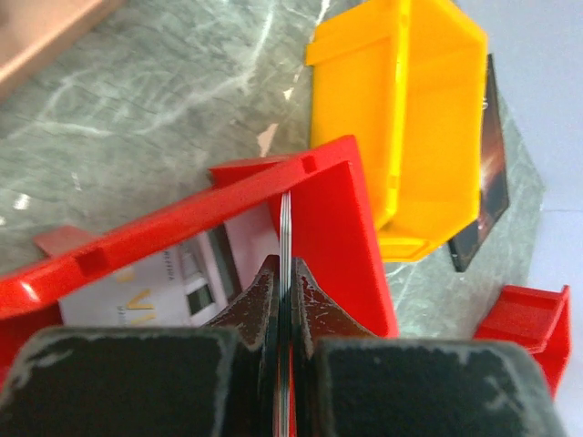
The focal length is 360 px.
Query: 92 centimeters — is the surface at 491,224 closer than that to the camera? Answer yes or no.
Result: Yes
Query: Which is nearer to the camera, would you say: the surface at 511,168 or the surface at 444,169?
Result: surface at 444,169
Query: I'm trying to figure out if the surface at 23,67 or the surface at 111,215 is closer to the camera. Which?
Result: surface at 23,67
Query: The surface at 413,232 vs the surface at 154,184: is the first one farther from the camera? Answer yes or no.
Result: Yes
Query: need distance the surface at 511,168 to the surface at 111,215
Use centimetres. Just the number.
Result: 57.0
